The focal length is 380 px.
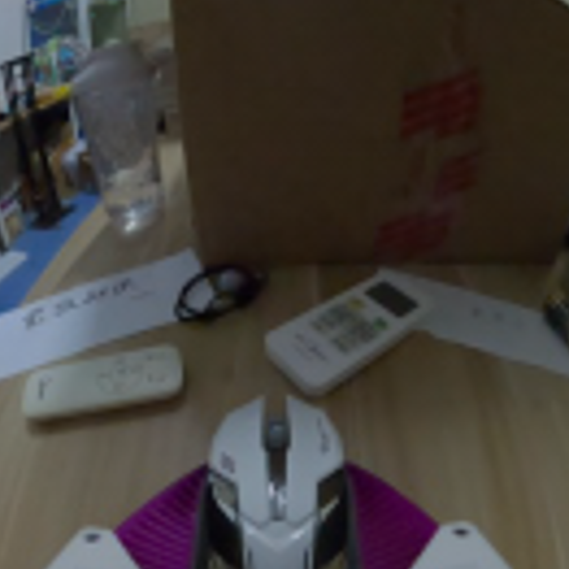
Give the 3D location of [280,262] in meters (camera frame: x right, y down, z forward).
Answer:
(-0.004, -0.020, 0.342)

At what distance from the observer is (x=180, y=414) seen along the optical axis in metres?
0.222

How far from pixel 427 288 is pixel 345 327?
0.113 meters

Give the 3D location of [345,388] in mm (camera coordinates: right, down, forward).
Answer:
(40, 67, 240)

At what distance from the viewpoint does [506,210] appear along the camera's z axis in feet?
1.053

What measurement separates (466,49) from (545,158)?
0.138m

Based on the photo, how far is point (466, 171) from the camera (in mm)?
292

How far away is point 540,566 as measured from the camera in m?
0.128

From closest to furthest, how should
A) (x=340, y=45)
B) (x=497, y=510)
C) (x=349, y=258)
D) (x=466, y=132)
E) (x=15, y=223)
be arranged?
(x=497, y=510) < (x=340, y=45) < (x=466, y=132) < (x=349, y=258) < (x=15, y=223)

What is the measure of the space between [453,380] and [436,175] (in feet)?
0.547

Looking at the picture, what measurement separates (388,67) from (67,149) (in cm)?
287.8

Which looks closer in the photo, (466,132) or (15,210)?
(466,132)

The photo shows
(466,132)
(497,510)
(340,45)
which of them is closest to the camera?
(497,510)

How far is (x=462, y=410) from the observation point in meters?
0.223

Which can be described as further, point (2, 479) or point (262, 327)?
point (262, 327)

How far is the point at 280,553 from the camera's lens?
94 mm

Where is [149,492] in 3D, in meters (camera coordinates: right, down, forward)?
(-0.075, 0.114, 0.178)

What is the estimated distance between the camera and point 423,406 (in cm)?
22.7

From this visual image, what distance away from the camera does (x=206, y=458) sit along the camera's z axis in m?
0.199

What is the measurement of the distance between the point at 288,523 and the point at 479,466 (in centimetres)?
15.2

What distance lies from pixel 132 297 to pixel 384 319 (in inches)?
8.32

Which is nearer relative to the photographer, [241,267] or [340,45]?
[340,45]

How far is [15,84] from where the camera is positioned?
1.574 meters
